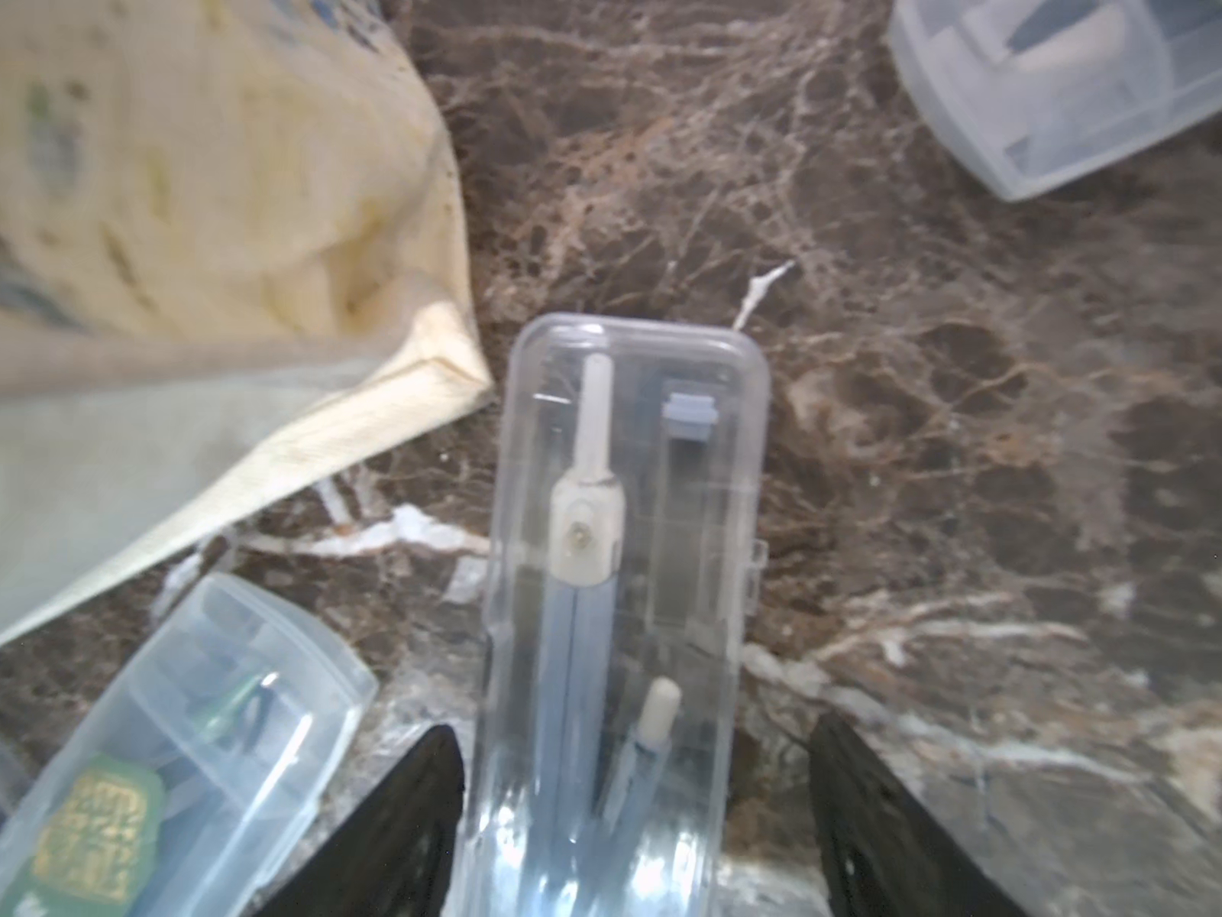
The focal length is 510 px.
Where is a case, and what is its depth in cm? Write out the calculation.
Location: (169, 810)
Endpoints: (81, 725), (281, 864)
Size in pixels = sqrt((281 - 81)^2 + (864 - 725)^2) = 244 px
Actual size ≈ 4.5 cm
Distance = focal length * actual size / size in pixels = 510 * 4.5 / 244 = 9.4 cm
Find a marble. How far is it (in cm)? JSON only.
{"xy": [1065, 520], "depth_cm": 9.3}
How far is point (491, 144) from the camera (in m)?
0.107
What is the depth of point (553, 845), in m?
0.092
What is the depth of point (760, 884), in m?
0.098
